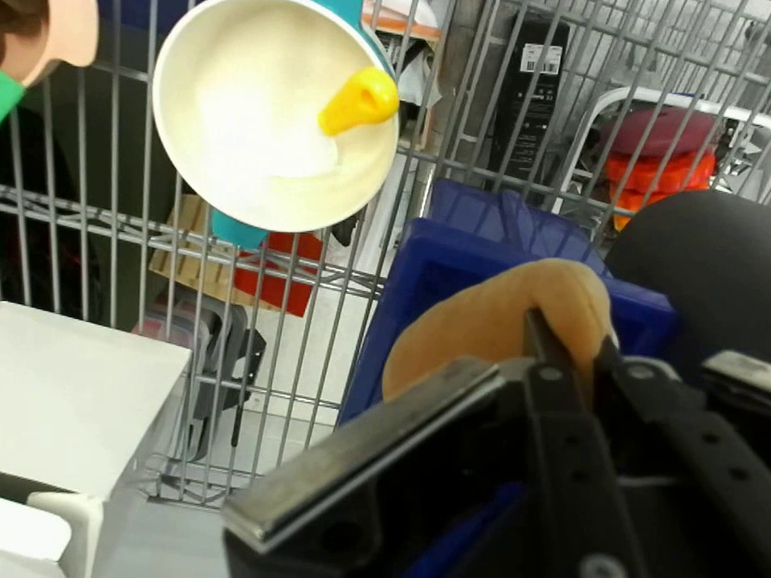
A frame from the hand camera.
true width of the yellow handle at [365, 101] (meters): 0.021
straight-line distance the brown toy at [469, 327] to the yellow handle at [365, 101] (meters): 0.156
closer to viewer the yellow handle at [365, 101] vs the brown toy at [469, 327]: brown toy
